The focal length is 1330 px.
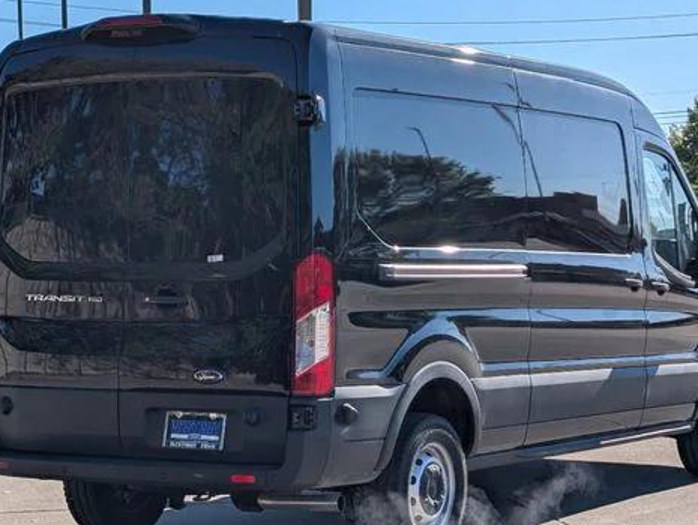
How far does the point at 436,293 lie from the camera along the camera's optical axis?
6442mm

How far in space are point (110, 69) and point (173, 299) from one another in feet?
3.83

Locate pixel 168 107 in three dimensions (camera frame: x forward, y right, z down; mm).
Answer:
(6213, -844, -728)

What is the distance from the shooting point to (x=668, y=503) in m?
8.22

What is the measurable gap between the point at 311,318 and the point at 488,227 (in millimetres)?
1446

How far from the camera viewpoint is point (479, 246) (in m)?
6.79

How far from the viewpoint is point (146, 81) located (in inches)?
246

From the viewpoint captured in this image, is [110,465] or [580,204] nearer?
[110,465]

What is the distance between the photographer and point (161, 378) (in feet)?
20.0

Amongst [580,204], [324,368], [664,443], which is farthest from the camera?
[664,443]

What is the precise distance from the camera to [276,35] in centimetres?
602

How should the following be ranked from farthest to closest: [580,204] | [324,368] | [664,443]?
[664,443]
[580,204]
[324,368]

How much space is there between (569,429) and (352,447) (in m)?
2.06

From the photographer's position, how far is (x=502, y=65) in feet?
23.6

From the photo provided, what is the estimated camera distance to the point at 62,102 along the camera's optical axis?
6499mm

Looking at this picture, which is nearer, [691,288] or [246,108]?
[246,108]

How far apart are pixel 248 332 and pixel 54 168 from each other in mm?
1382

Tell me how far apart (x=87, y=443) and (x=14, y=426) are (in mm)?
468

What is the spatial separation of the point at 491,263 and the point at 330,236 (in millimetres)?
1261

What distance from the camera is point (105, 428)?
6.20m

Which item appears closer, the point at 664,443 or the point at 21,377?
the point at 21,377

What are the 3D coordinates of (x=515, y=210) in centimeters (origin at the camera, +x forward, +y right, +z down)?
(709, 89, -28)

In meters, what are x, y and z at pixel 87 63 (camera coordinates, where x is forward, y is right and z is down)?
(6.39, -1.26, -0.96)
